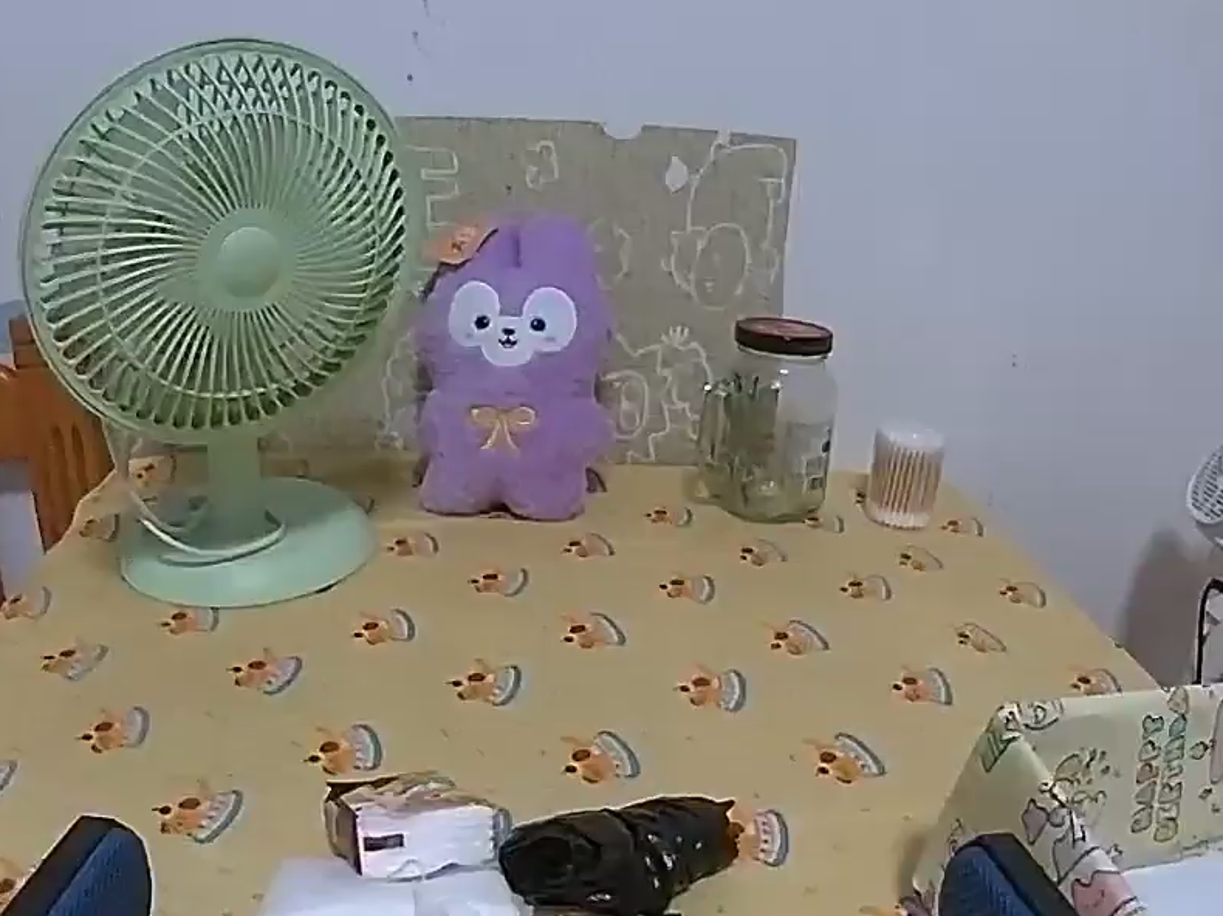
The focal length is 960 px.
Q1. If the green fan located at (223, 229) and the purple plush toy located at (516, 432) traded places in a tray, with the purple plush toy located at (516, 432) moving to where the green fan located at (223, 229) is, which way in the image would the purple plush toy located at (516, 432) move, left or right?
A1. Left

Q2. If detections are sorted by top-left-origin y in descending order, which comes first, the purple plush toy located at (516, 432) or the green fan located at (223, 229)?
A2. The purple plush toy

Q3. Where, right or left, would the green fan located at (223, 229) be in a top-bottom flipped copy of the picture?
A3. Left

Q4. If the robot collected items in top-down order as shown in the photo, which of the purple plush toy located at (516, 432) or the green fan located at (223, 229) would be collected later?
A4. The purple plush toy

